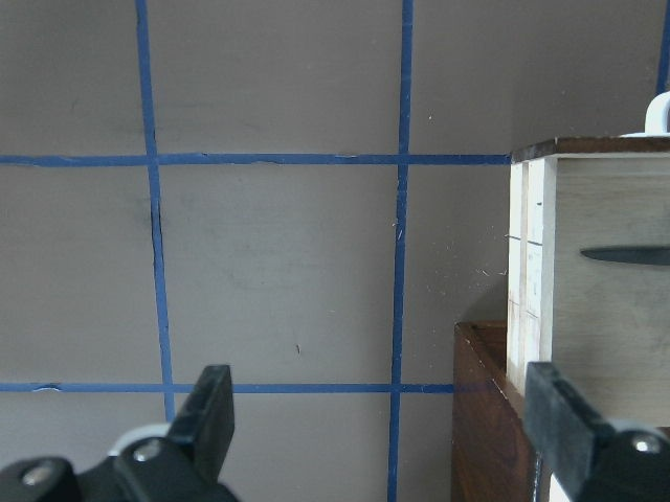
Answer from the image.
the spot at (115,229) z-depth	18.6 inches.
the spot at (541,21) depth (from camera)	17.3 inches.
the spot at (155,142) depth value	18.0 inches.
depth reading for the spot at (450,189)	18.4 inches.
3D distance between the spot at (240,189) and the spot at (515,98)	10.7 inches.
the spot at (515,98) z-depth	17.8 inches.
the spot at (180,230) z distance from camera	18.6 inches.
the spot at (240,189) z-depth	18.3 inches.
